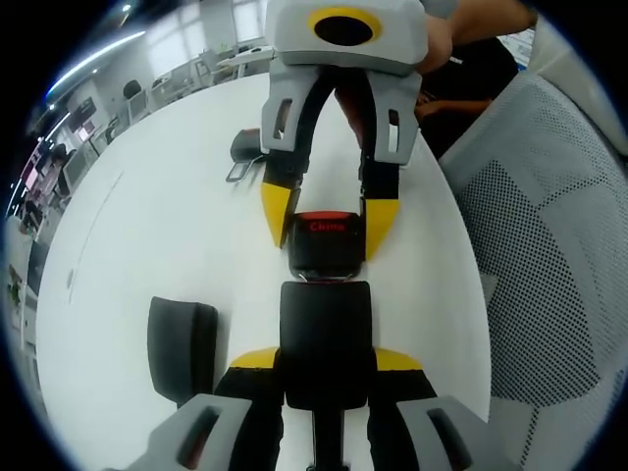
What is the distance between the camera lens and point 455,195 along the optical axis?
0.680 feet

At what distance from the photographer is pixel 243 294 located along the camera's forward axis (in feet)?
0.46

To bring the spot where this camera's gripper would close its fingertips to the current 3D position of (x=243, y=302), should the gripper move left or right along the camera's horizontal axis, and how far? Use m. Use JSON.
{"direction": "left", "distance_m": 0.060}

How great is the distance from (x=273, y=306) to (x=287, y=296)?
1.53 inches

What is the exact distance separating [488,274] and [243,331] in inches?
8.99

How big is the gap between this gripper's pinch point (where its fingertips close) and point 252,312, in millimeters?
58

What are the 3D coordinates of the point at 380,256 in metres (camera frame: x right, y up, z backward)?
(0.043, -0.005, -0.153)

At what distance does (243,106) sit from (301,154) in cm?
29.9

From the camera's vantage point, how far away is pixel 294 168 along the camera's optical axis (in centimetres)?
12.3

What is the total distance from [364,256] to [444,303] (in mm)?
73

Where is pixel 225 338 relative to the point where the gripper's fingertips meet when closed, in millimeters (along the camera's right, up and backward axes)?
(-72, -3, -10)

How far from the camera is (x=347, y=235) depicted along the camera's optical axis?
132 millimetres

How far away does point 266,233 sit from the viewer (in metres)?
0.16

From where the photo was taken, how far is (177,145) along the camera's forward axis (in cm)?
25.1

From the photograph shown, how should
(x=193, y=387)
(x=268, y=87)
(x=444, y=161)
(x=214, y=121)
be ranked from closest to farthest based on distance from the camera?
(x=193, y=387)
(x=444, y=161)
(x=214, y=121)
(x=268, y=87)

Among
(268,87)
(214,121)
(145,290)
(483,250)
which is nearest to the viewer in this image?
(145,290)

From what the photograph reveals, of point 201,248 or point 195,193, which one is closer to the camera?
point 201,248

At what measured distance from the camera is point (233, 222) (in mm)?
170

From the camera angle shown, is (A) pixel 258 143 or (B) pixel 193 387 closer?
(B) pixel 193 387

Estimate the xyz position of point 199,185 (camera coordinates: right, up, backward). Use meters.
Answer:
(-0.138, 0.073, -0.196)

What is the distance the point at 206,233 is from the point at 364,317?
150mm

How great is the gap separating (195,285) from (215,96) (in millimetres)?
496

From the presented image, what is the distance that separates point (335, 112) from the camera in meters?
0.26

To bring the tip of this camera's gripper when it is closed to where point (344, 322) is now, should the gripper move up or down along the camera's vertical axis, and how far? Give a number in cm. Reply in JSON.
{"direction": "up", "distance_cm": 2.3}

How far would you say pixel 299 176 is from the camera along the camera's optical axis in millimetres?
129

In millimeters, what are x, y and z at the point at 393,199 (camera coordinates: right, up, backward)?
(44, 31, -120)

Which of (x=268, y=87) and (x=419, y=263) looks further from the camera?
(x=268, y=87)
